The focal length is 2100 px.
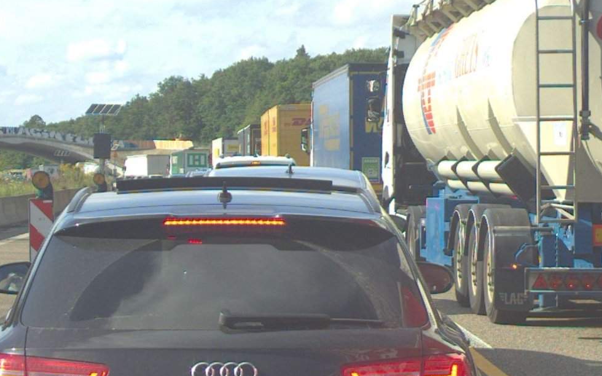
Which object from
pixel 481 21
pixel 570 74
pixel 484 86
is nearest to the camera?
pixel 570 74

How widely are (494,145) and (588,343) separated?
4867 mm

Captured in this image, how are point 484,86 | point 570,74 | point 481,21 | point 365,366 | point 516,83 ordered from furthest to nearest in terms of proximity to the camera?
point 481,21
point 484,86
point 516,83
point 570,74
point 365,366

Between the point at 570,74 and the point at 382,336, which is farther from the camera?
the point at 570,74

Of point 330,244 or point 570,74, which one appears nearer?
point 330,244

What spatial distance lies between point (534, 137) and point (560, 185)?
93.3 inches

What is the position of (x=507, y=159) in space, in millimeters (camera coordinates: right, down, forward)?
(2195, -300, 22413)

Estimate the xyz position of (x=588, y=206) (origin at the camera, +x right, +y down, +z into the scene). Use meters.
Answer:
(2.59, 0.16, 19.03)

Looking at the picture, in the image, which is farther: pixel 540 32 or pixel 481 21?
pixel 481 21

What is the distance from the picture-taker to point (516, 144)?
68.5ft

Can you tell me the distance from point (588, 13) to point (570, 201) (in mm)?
2515

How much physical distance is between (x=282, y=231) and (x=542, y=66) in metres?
12.4

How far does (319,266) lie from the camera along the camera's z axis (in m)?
6.68

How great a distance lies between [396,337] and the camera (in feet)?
21.5

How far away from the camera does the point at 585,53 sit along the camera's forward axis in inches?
737

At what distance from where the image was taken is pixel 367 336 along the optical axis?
6.57 meters

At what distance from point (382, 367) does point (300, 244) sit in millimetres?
589

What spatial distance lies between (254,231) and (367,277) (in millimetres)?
531

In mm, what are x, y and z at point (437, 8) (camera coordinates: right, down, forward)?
(1883, -2463, 29068)

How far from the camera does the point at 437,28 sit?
30052 mm

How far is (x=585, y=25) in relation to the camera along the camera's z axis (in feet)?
61.4

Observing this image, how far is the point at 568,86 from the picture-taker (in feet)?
61.4

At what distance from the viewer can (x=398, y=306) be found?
6579 mm
